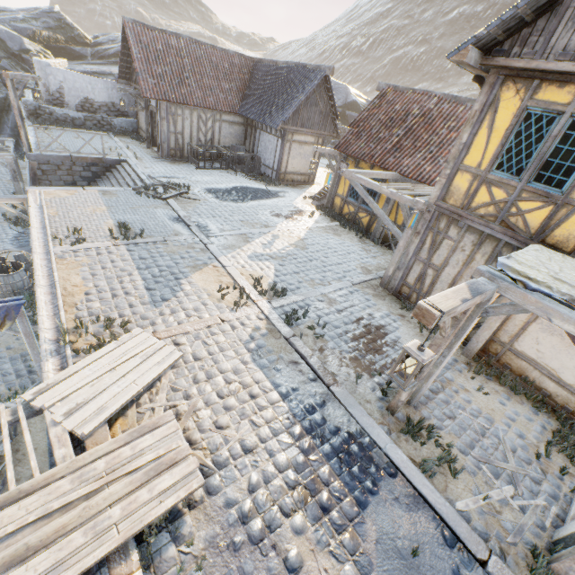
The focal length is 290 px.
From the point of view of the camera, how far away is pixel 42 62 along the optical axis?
16609mm

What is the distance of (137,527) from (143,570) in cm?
41

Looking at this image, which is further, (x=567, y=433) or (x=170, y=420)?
(x=567, y=433)

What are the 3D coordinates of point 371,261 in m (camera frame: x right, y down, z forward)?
(3.21, -0.98, 11.00)

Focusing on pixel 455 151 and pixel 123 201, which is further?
pixel 123 201

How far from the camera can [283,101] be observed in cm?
1566

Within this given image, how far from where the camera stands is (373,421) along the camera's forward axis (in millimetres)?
5215

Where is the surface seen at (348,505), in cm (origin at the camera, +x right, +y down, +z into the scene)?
(86, 310, 409)

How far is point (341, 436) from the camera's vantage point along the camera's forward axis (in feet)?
16.2

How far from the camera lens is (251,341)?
6301mm

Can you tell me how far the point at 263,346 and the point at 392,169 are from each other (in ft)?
29.6

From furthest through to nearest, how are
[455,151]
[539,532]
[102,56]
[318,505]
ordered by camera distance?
[102,56]
[455,151]
[539,532]
[318,505]

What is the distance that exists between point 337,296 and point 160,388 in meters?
5.30

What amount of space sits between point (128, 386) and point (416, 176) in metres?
11.0

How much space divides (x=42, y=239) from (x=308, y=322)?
7.52m

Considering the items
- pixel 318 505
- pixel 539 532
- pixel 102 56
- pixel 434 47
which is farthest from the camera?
pixel 434 47

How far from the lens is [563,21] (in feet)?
16.7

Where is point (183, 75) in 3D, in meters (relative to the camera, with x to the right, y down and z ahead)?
(-5.78, -11.84, 16.02)

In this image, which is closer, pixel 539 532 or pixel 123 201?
pixel 539 532

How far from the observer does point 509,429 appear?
579cm

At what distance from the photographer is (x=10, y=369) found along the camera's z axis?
8.06 m

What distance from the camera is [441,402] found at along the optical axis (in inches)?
236

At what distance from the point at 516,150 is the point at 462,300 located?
16.2ft
